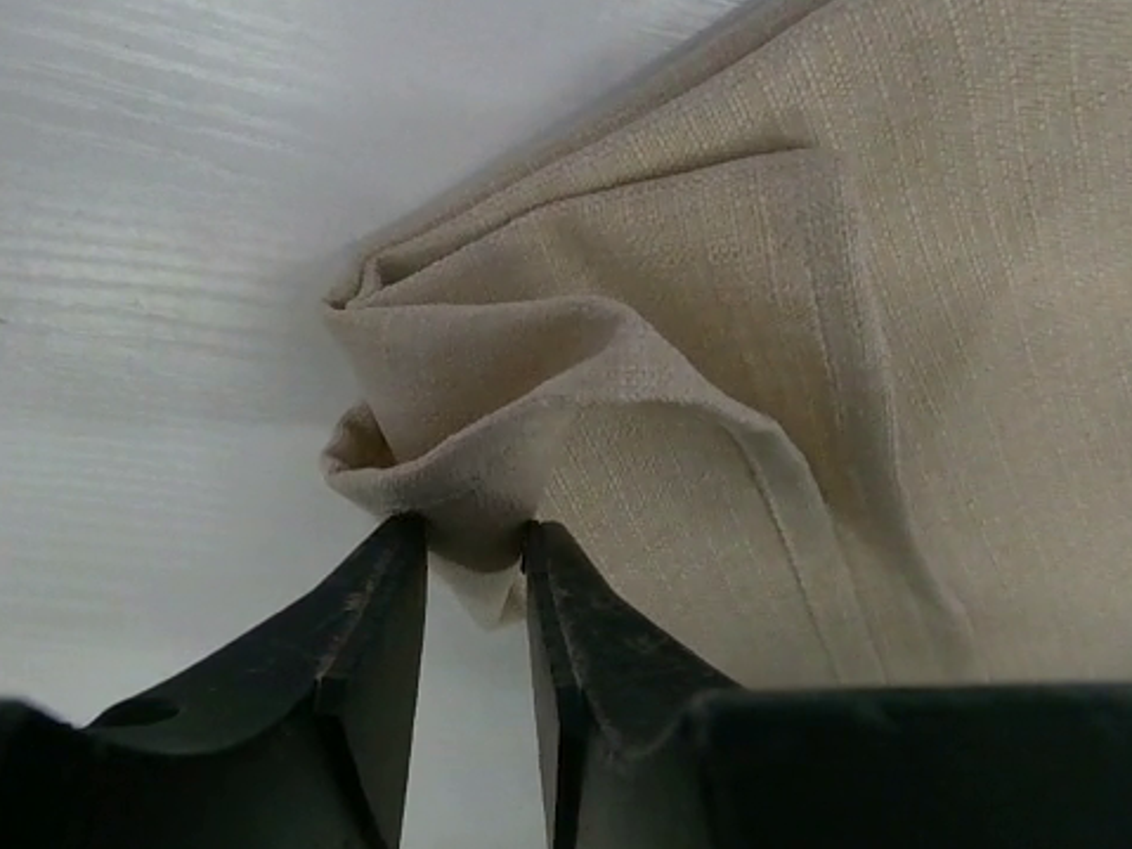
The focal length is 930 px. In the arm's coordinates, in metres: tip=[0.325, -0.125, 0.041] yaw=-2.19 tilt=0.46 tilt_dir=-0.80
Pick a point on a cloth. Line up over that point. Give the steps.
Cloth: pixel (863, 334)
Going straight down, the gripper lands at: (471, 519)
Offset right in the picture ≈ 0.071 m
Offset up in the picture ≈ 0.025 m
Picture right, in the arm's axes = (cos(yaw), sin(yaw)) = (cos(-2.19), sin(-2.19)) = (-0.580, -0.814)
Picture up, in the arm's axes = (-sin(yaw), cos(yaw)) = (0.814, -0.580)
Move = offset right * picture right + offset up * picture up = 0.071 * (-0.580, -0.814) + 0.025 * (0.814, -0.580) = (-0.021, -0.072) m
Goal = tip + move = (0.325, -0.125) + (-0.021, -0.072) = (0.304, -0.197) m
Length of the move = sqrt((-0.021)^2 + (-0.072)^2) = 0.075 m
Lined up to begin with (within 0.02 m)? 0.075 >= 0.02, so no
